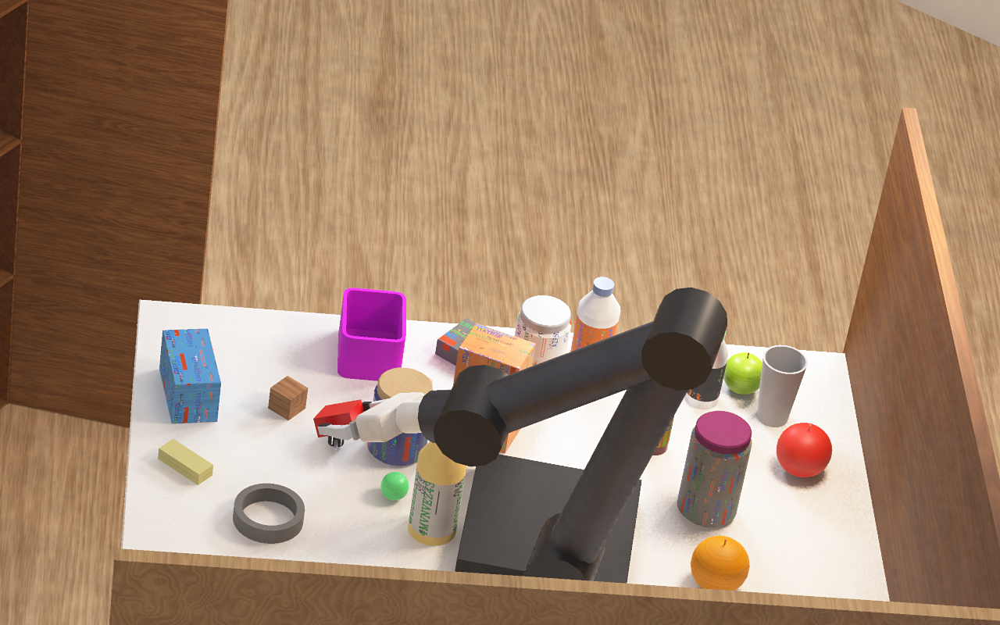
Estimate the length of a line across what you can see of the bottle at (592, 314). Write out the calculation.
Physical size ≈ 5.9 cm
Edges: (578, 312), (617, 319)
Size in pixels = √((617 - 578)² + (319 - 312)²) = 40 px
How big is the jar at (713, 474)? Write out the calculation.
Physical size ≈ 16.5 cm
Edges: (702, 525), (727, 412)
Size in pixels = √((727 - 702)² + (525 - 412)²) = 116 px
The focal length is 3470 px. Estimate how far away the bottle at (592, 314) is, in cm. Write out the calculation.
Distance from the camera = focal length · physical size / size in pixels = 3470 · 5.9 / 40 = 511.8 cm
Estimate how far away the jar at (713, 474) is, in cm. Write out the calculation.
Distance from the camera = focal length · physical size / size in pixels = 3470 · 16.5 / 116 = 493.6 cm
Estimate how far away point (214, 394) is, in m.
4.877
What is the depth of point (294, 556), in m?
4.712
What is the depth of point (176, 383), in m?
4.852
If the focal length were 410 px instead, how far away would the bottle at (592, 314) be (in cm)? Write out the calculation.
Distance from the camera = focal length · physical size / size in pixels = 410 · 5.9 / 40 = 60.5 cm
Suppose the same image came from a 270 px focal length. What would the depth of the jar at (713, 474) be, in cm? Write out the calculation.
Distance from the camera = focal length · physical size / size in pixels = 270 · 16.5 / 116 = 38.4 cm
